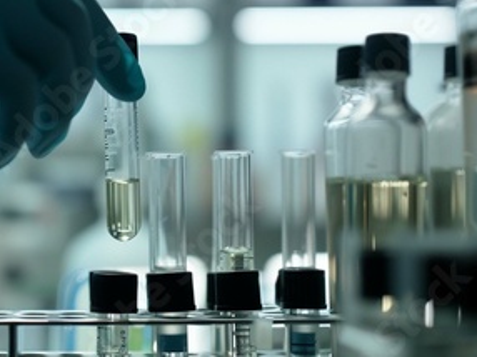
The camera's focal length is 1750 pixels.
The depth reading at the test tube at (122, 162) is 916 millimeters.
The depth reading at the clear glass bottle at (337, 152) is 888 millimeters.
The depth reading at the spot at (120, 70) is 898 millimeters.
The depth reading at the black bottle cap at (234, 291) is 853 millimeters.
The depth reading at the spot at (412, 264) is 726 millimeters.
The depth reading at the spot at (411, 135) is 861 millimeters.
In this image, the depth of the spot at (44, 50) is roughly 960 millimeters.
